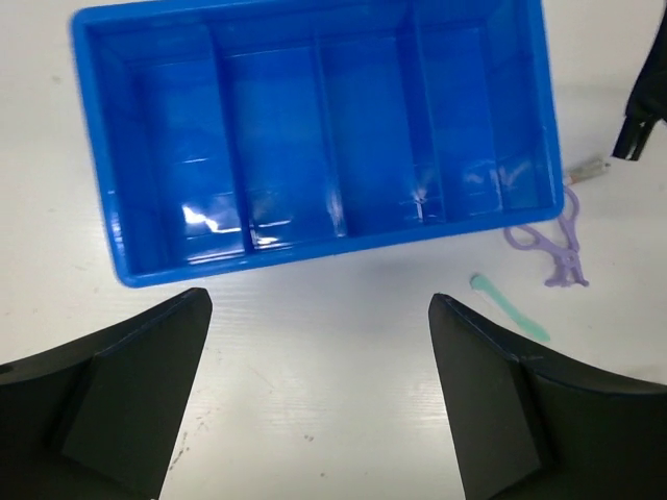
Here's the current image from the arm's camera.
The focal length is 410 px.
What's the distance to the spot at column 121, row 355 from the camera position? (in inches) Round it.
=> About 4 in from the camera.
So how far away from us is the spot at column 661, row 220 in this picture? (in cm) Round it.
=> I'd say 42 cm.
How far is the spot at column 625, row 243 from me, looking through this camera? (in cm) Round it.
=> I'd estimate 42 cm.
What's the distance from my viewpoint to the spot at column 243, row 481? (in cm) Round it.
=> 39 cm, roughly.
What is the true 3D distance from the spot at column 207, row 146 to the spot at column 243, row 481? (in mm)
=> The distance is about 322 mm.
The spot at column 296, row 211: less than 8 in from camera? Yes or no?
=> no
